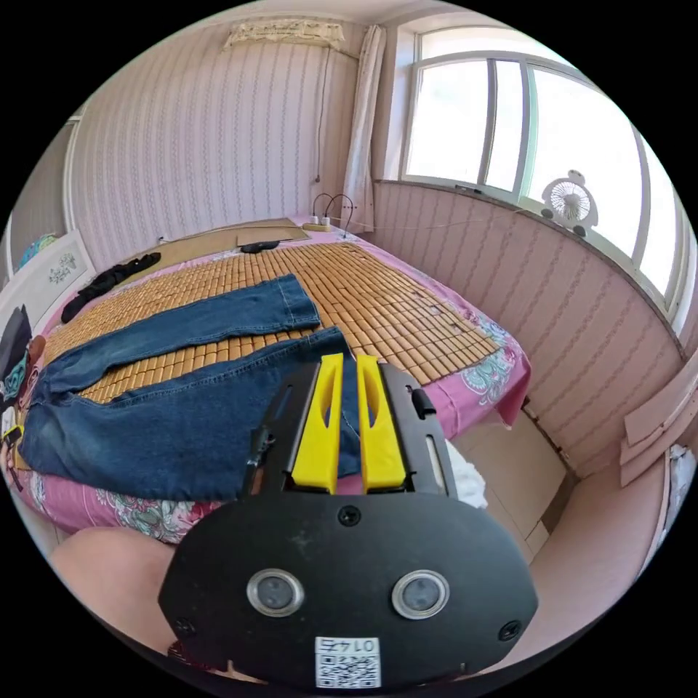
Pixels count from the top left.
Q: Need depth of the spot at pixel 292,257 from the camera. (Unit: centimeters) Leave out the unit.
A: 73.3
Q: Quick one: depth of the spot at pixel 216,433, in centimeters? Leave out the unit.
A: 23.0
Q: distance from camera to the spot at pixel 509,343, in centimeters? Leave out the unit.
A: 42.9
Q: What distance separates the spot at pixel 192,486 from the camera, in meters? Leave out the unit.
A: 0.172
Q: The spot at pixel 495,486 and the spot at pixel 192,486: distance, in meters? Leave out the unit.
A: 1.004
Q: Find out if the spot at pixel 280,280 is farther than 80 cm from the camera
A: no
